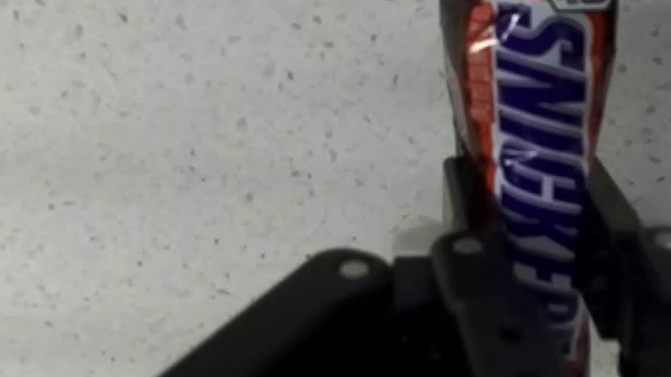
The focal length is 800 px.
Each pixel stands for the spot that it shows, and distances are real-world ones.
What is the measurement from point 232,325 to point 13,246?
0.595 feet

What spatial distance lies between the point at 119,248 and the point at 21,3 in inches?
3.24

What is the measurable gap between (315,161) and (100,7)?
0.248ft

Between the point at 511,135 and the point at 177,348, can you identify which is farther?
the point at 177,348

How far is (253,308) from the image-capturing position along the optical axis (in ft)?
0.37

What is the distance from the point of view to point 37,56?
0.767 feet

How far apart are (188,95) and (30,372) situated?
124 millimetres

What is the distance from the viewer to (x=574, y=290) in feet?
0.49

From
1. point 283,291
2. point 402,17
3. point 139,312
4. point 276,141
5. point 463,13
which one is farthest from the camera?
point 139,312

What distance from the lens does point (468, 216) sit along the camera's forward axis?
13.9 cm

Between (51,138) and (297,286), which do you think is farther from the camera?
(51,138)

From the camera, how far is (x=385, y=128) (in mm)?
232

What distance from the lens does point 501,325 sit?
9.9 centimetres

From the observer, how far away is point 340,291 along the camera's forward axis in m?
0.12

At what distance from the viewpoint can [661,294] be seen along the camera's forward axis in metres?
0.11

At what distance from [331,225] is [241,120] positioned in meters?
0.04

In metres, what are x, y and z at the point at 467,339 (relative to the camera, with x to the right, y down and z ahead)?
(0.016, 0.018, 0.097)

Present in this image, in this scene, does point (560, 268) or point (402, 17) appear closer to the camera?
point (560, 268)

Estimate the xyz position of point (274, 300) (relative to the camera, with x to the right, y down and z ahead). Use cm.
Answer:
(-0.8, 1.6, 11.4)

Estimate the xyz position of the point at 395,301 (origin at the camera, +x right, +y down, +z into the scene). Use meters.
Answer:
(0.009, 0.017, 0.123)

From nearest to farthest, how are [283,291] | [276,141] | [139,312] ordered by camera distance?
[283,291] → [276,141] → [139,312]

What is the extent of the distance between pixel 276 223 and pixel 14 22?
0.10 meters

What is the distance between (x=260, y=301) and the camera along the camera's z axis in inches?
4.48
